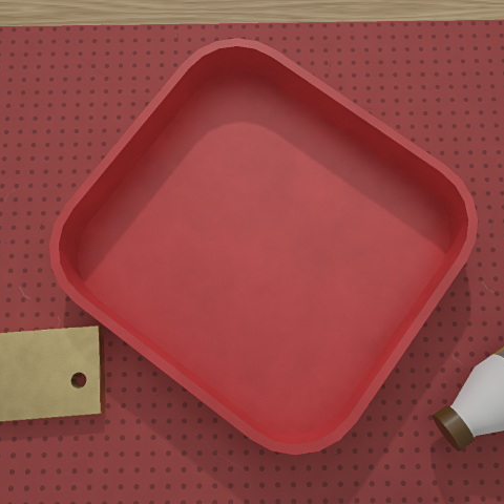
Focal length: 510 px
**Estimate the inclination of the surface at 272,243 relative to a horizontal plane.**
Approx. 0°

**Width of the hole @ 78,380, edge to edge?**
Approx. 1.2 cm

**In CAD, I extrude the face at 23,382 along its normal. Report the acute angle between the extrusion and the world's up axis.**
Approx. 0°

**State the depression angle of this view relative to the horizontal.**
Approx. 80°

